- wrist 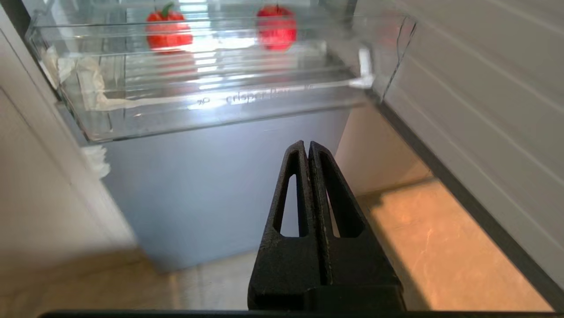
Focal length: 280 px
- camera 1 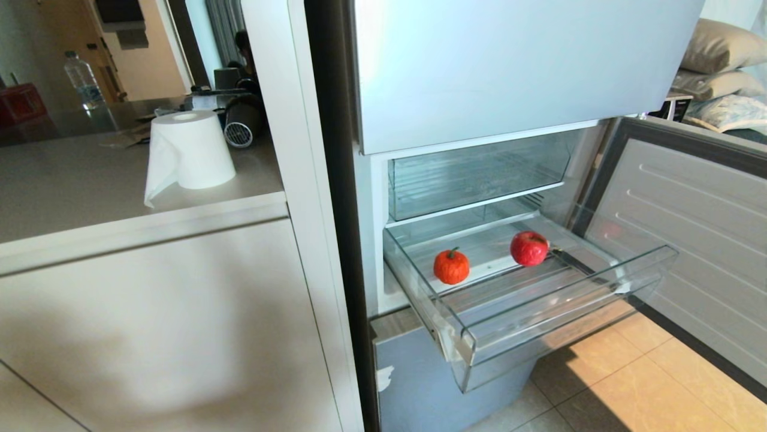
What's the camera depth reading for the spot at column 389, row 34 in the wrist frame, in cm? Approximately 45.2 cm
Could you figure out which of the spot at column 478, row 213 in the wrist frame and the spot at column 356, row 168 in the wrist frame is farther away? The spot at column 356, row 168 in the wrist frame
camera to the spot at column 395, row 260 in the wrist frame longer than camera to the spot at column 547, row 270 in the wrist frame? Yes
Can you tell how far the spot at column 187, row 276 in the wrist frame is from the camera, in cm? Approximately 104.1 cm
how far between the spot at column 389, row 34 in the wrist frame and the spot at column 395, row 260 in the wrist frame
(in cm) Approximately 98.9 cm
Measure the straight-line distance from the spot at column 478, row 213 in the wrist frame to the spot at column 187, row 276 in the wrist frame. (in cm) Approximately 97.4 cm
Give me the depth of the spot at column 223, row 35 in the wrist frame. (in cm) Approximately 48.7 cm
